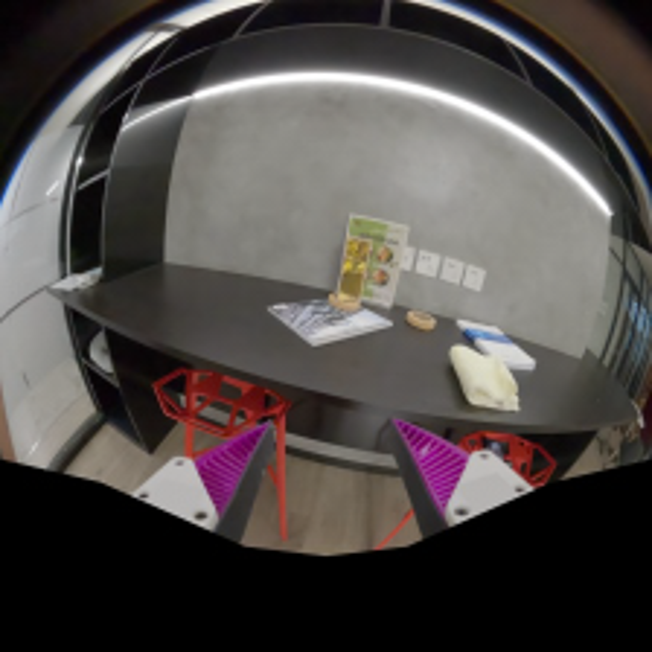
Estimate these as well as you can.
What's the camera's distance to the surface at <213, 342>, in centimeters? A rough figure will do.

52 cm

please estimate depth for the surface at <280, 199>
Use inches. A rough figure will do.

35 in

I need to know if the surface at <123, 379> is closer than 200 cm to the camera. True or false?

true

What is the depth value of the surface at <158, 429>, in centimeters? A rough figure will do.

118 cm

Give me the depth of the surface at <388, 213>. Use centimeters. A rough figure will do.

86 cm

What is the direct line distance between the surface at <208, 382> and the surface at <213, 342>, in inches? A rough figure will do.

14 in

